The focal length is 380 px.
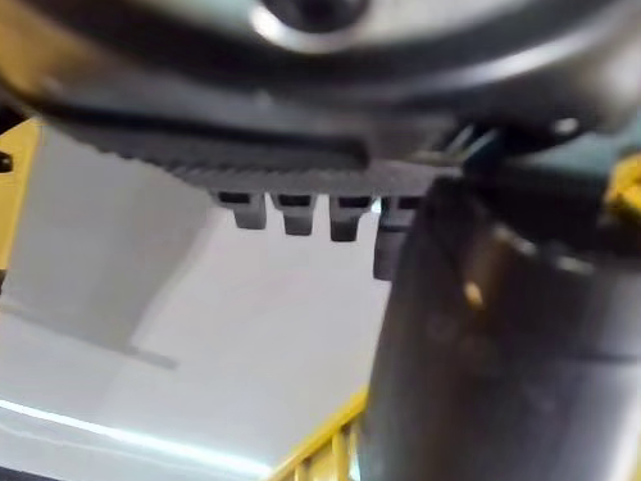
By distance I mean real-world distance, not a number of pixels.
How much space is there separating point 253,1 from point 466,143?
3.0cm

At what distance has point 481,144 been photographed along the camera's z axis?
51 mm

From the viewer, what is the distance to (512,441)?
0.129 ft

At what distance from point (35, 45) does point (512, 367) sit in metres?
0.06

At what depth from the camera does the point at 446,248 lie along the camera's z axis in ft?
0.15

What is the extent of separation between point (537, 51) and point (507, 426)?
4.0cm

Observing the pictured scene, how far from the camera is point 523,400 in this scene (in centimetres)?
3.9

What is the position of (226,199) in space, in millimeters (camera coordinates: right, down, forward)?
(-26, -11, 106)

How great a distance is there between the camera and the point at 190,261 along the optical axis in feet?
3.11

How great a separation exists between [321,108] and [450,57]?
1.5cm

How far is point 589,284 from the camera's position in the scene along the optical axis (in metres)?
0.04

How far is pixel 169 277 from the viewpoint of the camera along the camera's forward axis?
98.0 centimetres

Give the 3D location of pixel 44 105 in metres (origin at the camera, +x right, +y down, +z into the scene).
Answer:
(-0.035, -0.017, 0.050)

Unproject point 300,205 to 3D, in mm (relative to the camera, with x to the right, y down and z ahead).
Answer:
(-5, -9, 102)

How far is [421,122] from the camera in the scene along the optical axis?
0.156 feet

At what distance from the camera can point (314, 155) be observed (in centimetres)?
5.5
